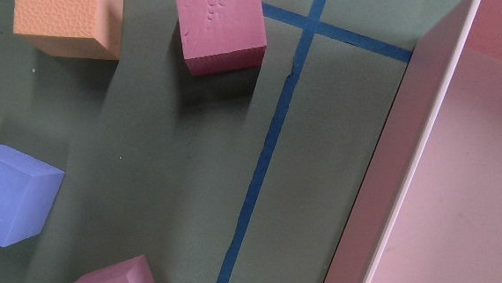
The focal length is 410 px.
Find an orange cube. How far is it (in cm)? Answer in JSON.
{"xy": [70, 18], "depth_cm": 28.8}
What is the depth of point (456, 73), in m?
0.337
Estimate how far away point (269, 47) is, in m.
0.342
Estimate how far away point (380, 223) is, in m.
0.261
